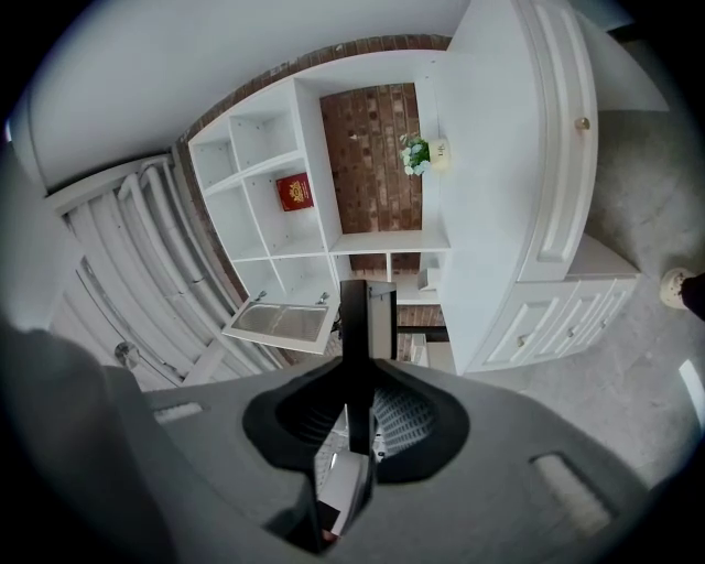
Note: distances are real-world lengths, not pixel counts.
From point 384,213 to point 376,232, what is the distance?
0.456 feet

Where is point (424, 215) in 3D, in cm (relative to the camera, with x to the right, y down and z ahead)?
(35.7, -33.1, 78.4)

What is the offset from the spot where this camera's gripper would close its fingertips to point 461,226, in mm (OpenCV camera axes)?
(377, -240, 402)

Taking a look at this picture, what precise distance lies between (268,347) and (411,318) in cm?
192.7

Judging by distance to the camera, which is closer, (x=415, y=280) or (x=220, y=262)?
(x=415, y=280)

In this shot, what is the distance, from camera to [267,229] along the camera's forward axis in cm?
78.7

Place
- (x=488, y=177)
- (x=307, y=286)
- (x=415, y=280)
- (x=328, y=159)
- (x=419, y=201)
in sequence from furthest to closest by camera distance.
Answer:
(x=307, y=286) → (x=415, y=280) → (x=419, y=201) → (x=328, y=159) → (x=488, y=177)

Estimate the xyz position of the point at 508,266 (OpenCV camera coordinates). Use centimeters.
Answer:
(32.7, -3.0, 27.9)

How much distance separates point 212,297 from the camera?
1.296 m

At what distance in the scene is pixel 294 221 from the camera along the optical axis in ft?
3.070

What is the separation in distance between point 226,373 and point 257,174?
2431 mm

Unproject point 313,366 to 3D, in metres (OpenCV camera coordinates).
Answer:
(-0.025, 0.052, 0.092)

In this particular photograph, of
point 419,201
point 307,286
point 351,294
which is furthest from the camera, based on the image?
point 307,286

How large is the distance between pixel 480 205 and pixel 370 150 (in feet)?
2.079

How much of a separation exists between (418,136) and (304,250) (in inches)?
31.63

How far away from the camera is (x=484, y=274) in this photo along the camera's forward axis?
384 millimetres

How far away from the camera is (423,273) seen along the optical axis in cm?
84.4

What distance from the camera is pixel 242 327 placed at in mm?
839

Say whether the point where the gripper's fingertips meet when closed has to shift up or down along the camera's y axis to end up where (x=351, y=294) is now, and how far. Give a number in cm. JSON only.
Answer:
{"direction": "up", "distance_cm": 4.4}

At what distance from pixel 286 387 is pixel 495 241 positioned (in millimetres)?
468

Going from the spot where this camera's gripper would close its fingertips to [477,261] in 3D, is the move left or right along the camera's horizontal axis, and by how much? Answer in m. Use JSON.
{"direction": "right", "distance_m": 0.361}

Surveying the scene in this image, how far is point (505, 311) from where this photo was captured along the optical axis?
12.36 inches

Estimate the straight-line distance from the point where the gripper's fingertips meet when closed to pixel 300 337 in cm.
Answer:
71.7

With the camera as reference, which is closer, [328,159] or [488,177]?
[488,177]

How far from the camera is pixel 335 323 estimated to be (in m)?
1.178

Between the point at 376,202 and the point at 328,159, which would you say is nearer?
the point at 328,159

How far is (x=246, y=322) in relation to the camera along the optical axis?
2.866ft
